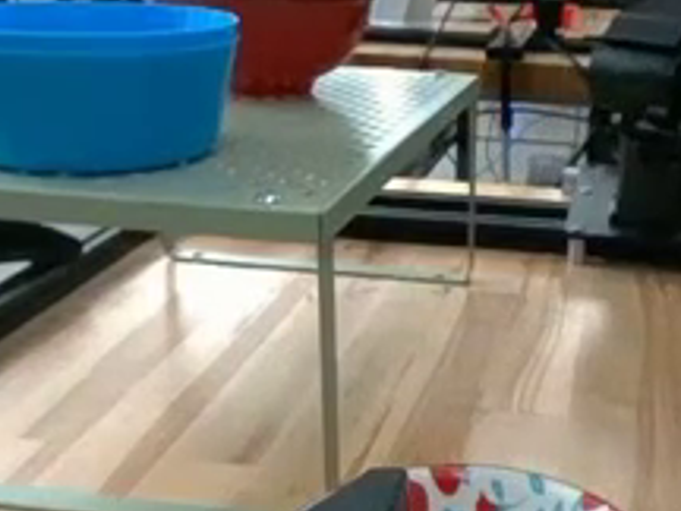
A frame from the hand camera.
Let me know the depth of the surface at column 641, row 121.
70.7 cm
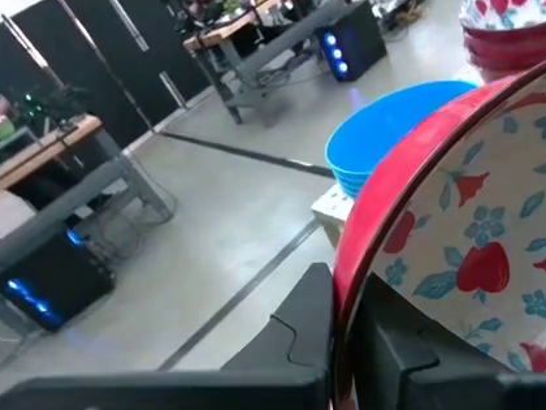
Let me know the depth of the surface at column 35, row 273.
243.3 cm
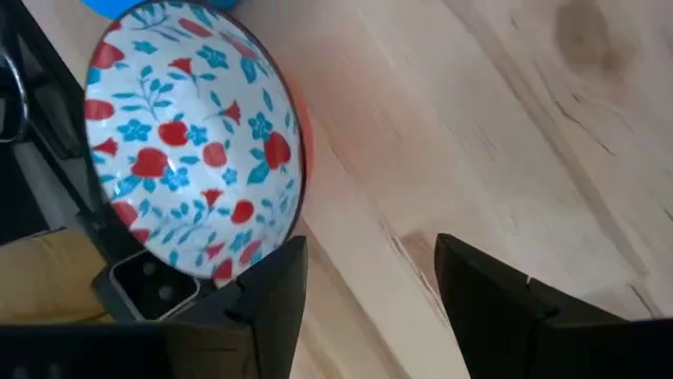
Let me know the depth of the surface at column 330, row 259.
21.1 cm
